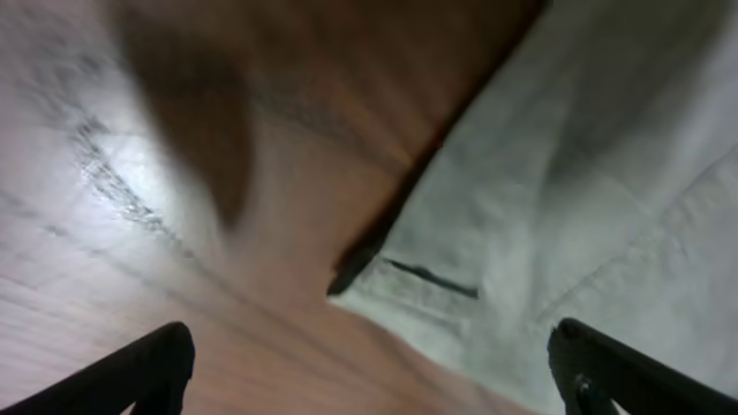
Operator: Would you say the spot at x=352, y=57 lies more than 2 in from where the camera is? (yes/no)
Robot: Yes.
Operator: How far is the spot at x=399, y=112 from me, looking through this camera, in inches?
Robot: Roughly 4.1 in.
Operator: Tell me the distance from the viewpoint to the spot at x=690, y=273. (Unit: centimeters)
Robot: Roughly 19.7 cm.
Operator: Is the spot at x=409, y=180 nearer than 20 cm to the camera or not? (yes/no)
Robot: Yes.
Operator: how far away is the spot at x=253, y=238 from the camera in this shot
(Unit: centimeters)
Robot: Roughly 11.7 cm.
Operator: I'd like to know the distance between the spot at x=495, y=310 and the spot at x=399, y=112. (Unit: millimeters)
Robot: Roughly 112 mm.
